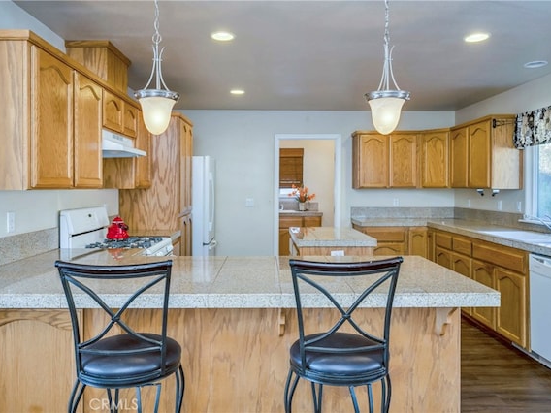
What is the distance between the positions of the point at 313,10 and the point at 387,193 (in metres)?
3.57

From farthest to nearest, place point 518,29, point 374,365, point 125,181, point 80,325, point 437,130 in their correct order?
point 437,130 → point 125,181 → point 518,29 → point 80,325 → point 374,365

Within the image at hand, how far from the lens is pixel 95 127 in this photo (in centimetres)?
273

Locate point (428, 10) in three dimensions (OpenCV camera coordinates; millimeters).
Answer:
(926, -1190, 2455)

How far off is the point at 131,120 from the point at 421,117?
12.8ft

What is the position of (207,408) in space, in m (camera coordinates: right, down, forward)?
(-0.32, 0.95, 1.92)

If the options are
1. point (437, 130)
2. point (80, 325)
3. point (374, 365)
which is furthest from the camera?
point (437, 130)

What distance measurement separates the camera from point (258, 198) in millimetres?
5674

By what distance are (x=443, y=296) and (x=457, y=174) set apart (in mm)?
3680

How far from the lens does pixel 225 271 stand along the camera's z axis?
80.2 inches

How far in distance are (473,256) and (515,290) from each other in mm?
630

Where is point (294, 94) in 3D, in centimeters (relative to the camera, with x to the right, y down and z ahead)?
(22, -127, 462)

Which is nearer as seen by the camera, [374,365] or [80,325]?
[374,365]

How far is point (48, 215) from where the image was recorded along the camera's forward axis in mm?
2805

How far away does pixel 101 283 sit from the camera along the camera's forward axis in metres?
1.80

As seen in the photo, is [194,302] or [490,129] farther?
[490,129]

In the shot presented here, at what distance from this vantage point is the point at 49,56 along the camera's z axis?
83.4 inches

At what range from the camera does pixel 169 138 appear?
4086mm

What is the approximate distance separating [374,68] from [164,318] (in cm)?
299

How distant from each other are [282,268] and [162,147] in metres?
2.44

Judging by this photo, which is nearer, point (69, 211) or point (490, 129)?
point (69, 211)

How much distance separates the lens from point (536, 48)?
10.2 feet

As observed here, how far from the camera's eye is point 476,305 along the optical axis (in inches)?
64.7
